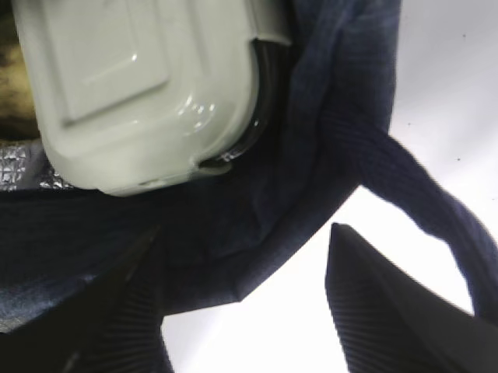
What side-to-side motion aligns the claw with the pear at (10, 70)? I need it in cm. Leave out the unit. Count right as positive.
-10.0
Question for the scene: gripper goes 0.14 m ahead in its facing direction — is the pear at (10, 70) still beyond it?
No.
